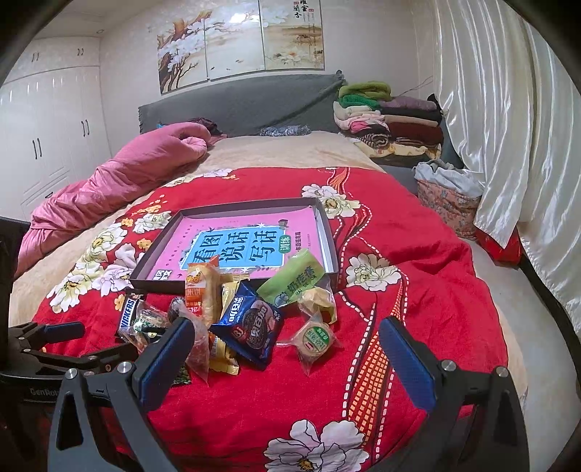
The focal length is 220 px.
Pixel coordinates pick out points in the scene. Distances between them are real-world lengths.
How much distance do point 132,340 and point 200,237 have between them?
0.24 m

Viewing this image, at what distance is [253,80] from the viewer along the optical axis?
166.2cm

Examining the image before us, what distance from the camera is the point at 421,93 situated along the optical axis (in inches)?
56.40

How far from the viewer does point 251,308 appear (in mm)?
216

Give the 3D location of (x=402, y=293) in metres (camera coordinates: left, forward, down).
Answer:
(-0.145, 0.253, 0.050)

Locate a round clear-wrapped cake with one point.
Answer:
[316,340]

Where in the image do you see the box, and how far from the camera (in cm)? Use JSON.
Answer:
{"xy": [327, 232], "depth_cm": 35.1}

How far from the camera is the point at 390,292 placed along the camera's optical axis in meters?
0.26

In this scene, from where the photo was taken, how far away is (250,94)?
171.7 centimetres

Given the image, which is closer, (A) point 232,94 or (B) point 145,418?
(B) point 145,418

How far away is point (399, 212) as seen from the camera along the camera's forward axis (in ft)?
1.32

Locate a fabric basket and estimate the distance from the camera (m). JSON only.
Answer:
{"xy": [447, 203], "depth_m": 1.117}

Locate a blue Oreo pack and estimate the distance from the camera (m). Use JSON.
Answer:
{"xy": [251, 327], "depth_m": 0.211}

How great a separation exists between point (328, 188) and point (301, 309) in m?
0.42

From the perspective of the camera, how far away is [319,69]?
1.67 metres

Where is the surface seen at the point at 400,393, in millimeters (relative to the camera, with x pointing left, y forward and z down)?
(-110, 167, 136)

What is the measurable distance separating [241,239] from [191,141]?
3.540 feet

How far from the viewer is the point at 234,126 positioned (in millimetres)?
1847

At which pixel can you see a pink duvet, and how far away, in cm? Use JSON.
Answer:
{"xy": [120, 182], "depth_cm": 64.4}

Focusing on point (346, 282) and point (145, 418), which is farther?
point (346, 282)

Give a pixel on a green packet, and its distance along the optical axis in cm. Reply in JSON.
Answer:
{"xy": [291, 278], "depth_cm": 25.2}

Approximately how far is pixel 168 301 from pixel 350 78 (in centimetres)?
238.8

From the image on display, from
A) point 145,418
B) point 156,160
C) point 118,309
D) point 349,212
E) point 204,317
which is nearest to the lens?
point 145,418
